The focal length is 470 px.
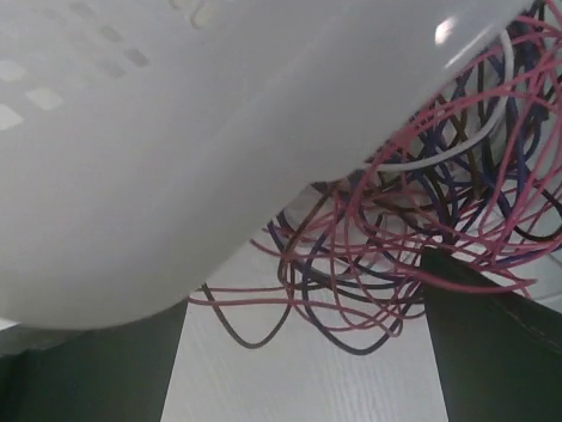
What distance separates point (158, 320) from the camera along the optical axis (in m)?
0.120

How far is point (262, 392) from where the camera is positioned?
0.216 m

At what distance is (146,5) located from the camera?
0.160 meters

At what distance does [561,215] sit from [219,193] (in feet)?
0.489

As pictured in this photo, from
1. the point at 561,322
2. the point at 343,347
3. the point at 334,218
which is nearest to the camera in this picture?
the point at 561,322

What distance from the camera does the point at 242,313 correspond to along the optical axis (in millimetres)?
204

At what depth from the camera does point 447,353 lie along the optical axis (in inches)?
4.70

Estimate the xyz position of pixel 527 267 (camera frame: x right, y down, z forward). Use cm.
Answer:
(10.0, 2.3, 18.3)

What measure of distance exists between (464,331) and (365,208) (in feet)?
0.272

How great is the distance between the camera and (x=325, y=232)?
0.614 feet

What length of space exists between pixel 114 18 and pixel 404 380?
0.185m

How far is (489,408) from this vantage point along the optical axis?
0.092 metres

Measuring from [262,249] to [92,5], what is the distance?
107 millimetres

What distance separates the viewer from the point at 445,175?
16.8cm

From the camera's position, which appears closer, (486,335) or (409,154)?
(486,335)

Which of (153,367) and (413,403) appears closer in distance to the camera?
(153,367)

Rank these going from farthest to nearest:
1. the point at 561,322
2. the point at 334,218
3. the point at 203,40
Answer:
the point at 334,218 → the point at 203,40 → the point at 561,322

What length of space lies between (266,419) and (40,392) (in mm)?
169

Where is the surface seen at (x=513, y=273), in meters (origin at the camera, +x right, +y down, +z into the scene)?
(0.095, 0.025, 0.185)

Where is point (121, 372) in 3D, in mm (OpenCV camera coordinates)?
(-33, 34, 98)

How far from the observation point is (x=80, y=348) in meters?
0.082

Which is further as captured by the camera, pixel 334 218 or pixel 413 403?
pixel 413 403

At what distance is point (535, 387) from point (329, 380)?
0.479ft
